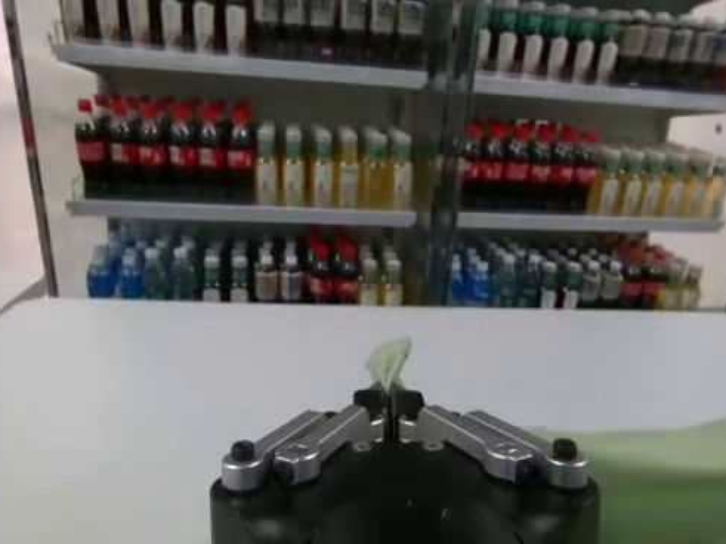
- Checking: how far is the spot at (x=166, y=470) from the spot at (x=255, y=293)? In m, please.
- 1.09 m
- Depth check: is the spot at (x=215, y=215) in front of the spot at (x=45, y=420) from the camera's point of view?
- no
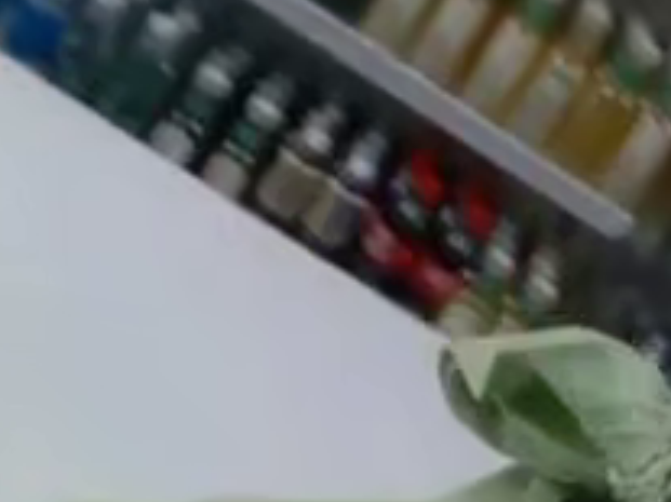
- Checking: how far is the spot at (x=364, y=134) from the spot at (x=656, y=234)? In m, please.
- 0.45 m
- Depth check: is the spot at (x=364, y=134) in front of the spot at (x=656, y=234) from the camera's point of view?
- no
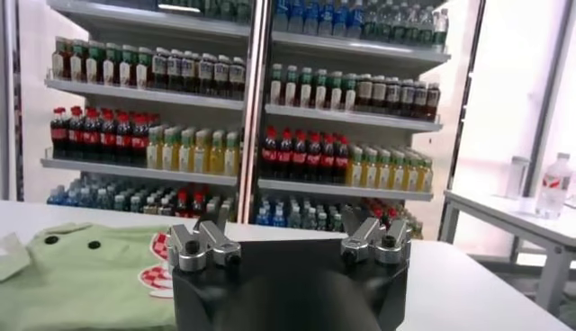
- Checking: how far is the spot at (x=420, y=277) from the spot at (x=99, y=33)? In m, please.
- 1.94 m
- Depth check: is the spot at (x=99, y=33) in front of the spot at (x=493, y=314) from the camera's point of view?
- no
